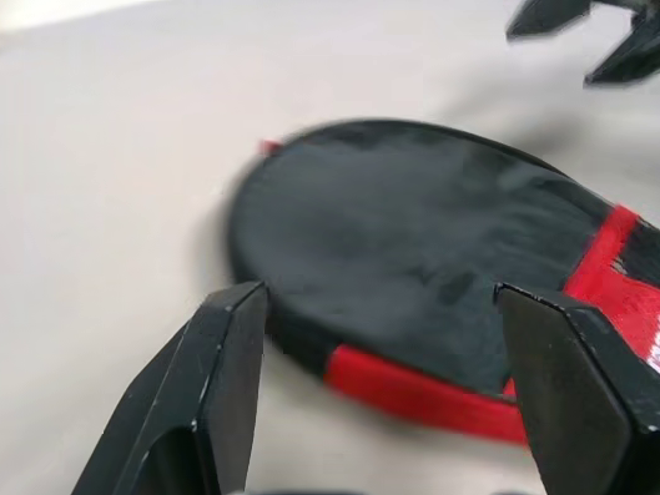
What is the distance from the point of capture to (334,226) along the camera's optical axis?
0.719 ft

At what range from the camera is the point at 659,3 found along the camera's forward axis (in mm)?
219

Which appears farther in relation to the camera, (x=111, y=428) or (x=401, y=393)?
(x=401, y=393)

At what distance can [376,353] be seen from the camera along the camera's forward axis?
0.514 ft

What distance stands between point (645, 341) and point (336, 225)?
0.126 meters

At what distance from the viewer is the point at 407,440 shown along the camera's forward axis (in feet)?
0.510

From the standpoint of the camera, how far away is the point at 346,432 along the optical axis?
0.517ft

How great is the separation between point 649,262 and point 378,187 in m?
0.122

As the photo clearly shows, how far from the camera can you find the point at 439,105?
349mm

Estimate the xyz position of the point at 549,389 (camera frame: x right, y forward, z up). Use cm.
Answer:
(3.6, 7.9, -2.3)

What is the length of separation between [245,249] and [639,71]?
0.178 meters

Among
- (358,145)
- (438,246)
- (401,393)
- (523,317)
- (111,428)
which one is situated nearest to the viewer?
(111,428)

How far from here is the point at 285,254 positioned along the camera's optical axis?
0.202 meters

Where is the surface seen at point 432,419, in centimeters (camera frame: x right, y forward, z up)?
(3.1, 14.8, -5.3)

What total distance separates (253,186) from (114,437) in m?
0.187

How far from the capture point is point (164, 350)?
0.235 feet

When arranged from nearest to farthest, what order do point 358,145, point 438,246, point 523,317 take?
point 523,317
point 438,246
point 358,145

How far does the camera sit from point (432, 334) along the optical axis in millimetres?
167

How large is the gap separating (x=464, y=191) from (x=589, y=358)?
18.3 centimetres

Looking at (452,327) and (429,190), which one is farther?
(429,190)

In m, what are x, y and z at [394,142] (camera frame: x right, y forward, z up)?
(0.037, 0.280, 0.059)

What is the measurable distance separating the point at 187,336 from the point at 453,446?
11.3 centimetres
